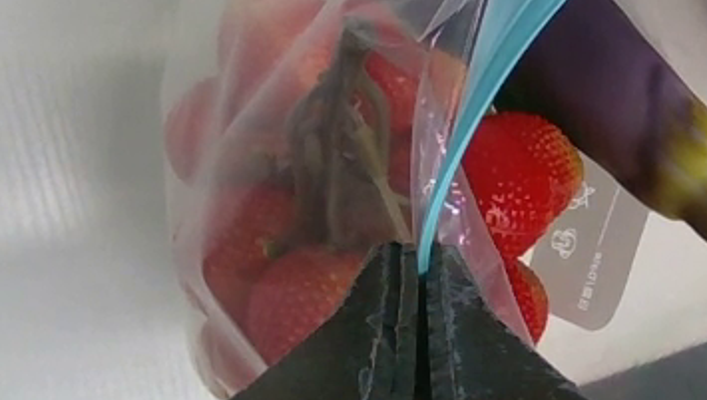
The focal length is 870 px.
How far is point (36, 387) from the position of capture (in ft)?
1.05

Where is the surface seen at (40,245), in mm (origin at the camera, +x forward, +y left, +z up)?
(321, 114, -17)

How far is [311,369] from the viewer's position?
90 mm

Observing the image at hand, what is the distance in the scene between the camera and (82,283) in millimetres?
327

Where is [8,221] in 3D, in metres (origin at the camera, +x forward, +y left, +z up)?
(0.318, 0.124, -0.008)

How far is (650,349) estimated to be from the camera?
436mm

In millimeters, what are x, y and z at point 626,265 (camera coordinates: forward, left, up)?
(425, -137, -34)

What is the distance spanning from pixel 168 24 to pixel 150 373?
13.5 cm

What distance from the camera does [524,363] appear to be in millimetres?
90

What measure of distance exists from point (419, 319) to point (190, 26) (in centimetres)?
25.1

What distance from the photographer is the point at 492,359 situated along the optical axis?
91 mm

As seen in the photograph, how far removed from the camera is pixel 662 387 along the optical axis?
17.40 inches

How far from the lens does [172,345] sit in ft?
1.11

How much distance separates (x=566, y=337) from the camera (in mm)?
413
